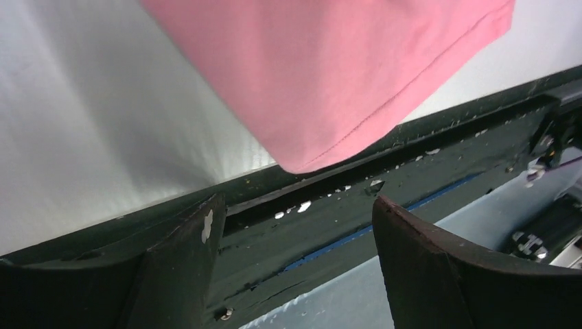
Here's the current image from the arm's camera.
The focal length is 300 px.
How far off is point (452, 286) from whoever took this picture in millimeters?
around 70 millimetres
Say the depth of point (539, 29). (Unit: millimeters)
around 219 millimetres
Could you estimate how far point (537, 208) is from the camera in millimeters?
around 622 millimetres
Tell me if point (417, 17) is beyond 80 millimetres from the camera.
yes
Say how far point (491, 74) is from point (537, 208). (Unit: millimeters)
around 565 millimetres
What's the z-distance of point (441, 180) from the camera in millimeters?
around 285 millimetres
Say whether point (427, 75) sits closer to the lens than point (491, 74) does.
yes
